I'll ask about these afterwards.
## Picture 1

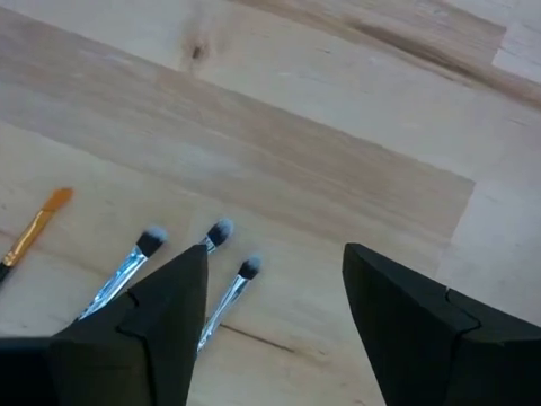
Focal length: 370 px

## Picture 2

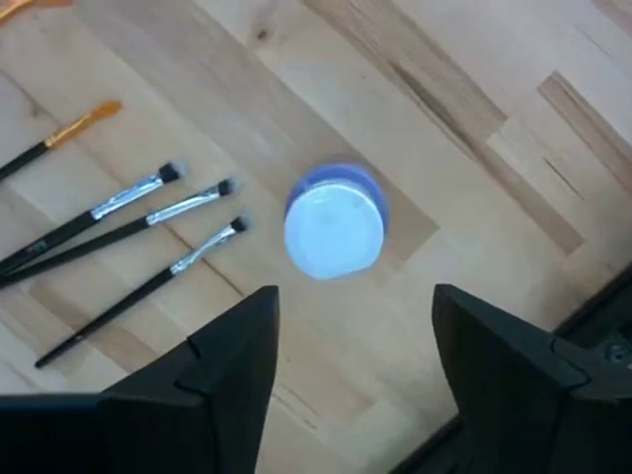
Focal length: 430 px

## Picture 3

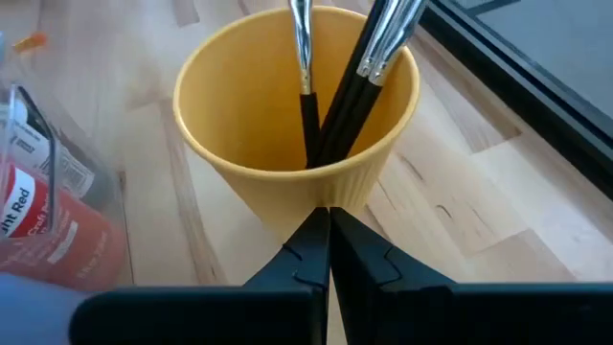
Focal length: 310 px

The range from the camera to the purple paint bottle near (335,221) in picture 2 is 4.5 inches.
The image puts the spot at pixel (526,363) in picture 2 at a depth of 2.7 inches.
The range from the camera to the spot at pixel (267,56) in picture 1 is 5.6 inches.
